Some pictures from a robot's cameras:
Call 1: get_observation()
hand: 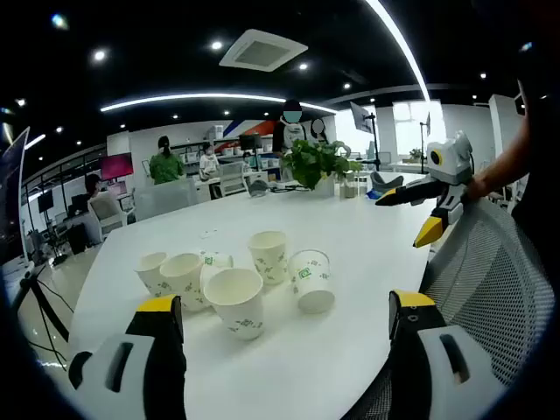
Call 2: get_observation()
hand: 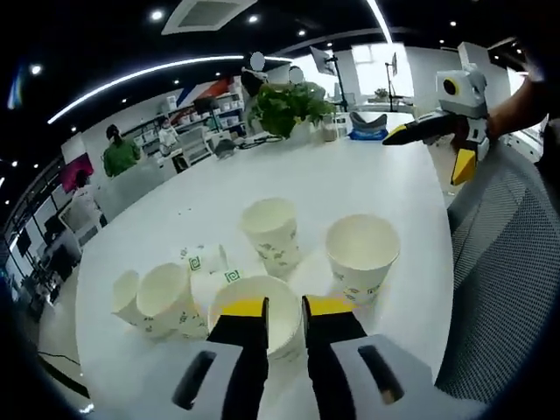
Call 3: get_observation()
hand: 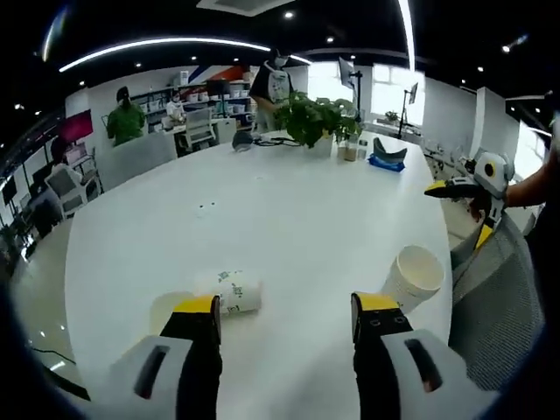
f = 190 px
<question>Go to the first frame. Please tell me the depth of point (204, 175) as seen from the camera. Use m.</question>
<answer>3.87</answer>
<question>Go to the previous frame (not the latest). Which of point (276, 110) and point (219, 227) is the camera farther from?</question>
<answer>point (276, 110)</answer>
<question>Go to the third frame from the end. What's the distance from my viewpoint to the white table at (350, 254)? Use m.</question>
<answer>0.39</answer>
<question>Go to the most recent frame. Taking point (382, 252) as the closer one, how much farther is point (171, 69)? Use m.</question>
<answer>2.88</answer>
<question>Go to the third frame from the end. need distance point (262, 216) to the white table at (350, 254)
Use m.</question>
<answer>0.43</answer>
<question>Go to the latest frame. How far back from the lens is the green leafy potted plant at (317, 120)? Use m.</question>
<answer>0.66</answer>
